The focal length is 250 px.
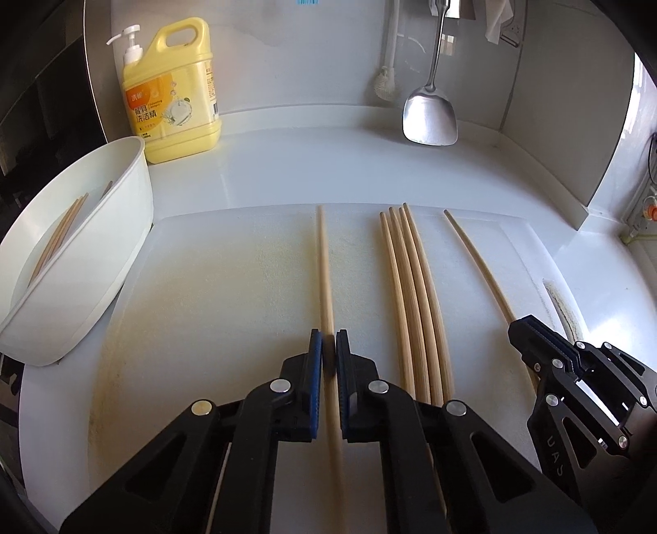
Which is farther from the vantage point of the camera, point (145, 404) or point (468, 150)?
point (468, 150)

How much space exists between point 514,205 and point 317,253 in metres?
0.27

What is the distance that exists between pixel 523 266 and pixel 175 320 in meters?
0.27

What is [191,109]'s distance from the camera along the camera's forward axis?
0.25 metres

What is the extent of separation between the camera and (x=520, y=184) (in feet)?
0.98

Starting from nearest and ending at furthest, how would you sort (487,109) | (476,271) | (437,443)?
1. (437,443)
2. (476,271)
3. (487,109)

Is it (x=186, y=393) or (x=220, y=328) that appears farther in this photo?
(x=220, y=328)

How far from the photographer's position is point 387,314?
142 mm

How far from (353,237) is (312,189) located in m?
0.08

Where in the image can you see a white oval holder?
(82, 255)

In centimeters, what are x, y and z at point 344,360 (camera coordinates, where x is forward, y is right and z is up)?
(9.5, 0.6, -3.3)

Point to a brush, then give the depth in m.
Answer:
(388, 78), 0.303 m

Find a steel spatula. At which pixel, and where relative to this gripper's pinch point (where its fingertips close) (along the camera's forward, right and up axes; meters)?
(431, 111), offset (0.162, 0.153, 0.276)

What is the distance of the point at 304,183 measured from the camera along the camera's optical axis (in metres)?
0.24

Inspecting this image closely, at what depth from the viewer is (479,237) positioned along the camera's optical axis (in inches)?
7.50

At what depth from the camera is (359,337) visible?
13.3 cm

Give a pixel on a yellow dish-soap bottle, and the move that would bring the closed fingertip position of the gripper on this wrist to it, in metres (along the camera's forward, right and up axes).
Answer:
[173, 95], offset (0.092, -0.207, 0.274)

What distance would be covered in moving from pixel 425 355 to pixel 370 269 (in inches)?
2.58

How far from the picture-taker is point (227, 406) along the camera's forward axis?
7.2 centimetres

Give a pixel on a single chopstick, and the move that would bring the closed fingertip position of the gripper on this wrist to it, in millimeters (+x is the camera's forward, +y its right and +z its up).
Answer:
(325,263), offset (34, -2, 42)

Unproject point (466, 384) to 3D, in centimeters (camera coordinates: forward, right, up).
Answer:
(11.4, 7.6, -6.1)

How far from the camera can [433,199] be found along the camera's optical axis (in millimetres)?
237

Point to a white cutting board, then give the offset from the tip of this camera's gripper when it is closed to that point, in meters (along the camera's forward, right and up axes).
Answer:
(230, 288), offset (0.021, -0.062, 0.026)
